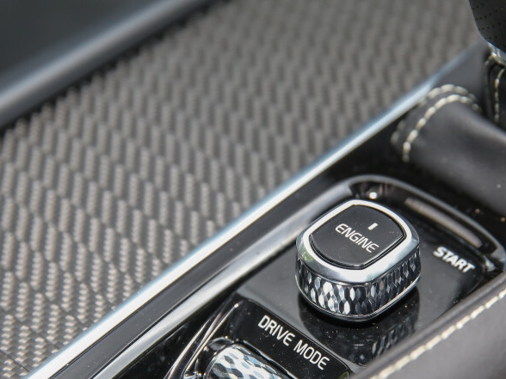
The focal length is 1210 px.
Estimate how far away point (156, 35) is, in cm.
47.6
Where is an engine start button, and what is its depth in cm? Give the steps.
Location: (356, 237)
Endpoints: (311, 246), (402, 229)
Span in the image = √((402 - 311)² + (246 - 229)²) = 93 px
Physical span ≈ 2.6 cm
Distance = focal length · physical span / span in the image = 1210 · 2.6 / 93 = 33.8 cm
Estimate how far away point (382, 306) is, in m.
0.344
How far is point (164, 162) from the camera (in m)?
0.424
